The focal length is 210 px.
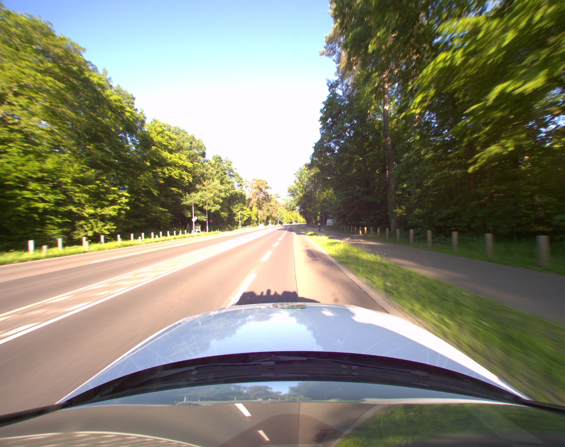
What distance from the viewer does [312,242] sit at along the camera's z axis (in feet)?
55.7

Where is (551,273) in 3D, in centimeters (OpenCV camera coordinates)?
(668, 127, 533)

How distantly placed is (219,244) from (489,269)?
14953mm

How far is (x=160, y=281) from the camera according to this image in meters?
5.88

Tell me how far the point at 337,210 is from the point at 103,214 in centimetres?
2711

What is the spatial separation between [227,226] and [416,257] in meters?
55.0

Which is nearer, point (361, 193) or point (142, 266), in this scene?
point (142, 266)

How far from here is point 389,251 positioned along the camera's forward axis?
33.3 feet

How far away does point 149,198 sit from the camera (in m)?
33.6

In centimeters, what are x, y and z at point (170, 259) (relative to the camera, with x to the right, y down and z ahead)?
(-519, 164, 944)

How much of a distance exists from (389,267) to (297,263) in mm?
3121

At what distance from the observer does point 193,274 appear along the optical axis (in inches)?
257

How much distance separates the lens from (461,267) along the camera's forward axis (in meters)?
6.38

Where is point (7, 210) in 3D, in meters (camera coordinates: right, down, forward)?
(-18.95, -0.78, 14.39)

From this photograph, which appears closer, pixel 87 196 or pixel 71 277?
pixel 71 277

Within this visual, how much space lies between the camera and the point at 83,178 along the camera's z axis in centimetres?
1715

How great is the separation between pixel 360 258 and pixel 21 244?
864 inches

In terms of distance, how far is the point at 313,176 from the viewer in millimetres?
25039

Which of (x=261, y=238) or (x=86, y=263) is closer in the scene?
(x=86, y=263)

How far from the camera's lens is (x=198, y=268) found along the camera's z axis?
24.6 feet

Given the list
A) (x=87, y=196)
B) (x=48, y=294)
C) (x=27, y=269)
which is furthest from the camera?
(x=87, y=196)

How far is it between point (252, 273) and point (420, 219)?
12.3m

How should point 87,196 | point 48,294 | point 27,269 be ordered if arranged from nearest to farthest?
point 48,294 < point 27,269 < point 87,196
